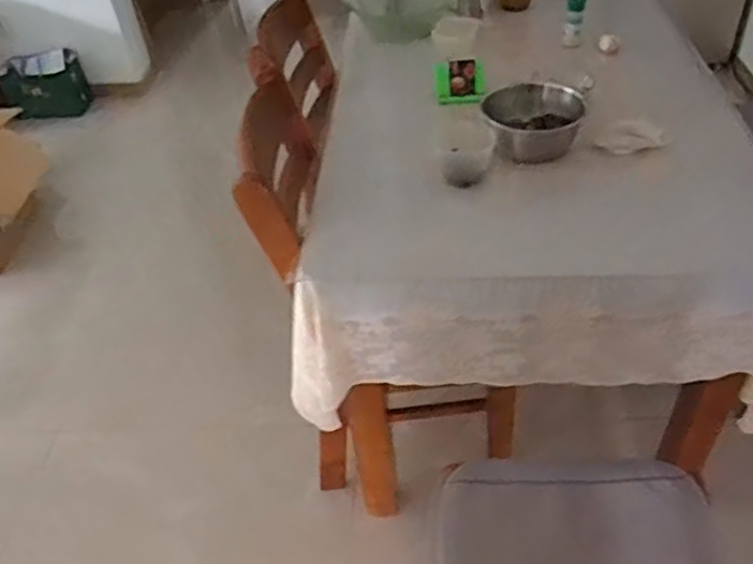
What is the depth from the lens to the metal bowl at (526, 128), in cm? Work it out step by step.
Edge pixels: (481, 112), (586, 112)
Physical span across the view ~ 18.9 cm
Apparent span = 586 - 481 = 105 px
Focal length ~ 660 px
Depth = focal length * physical span / apparent span = 660 * 18.9 / 105 = 118.8 cm
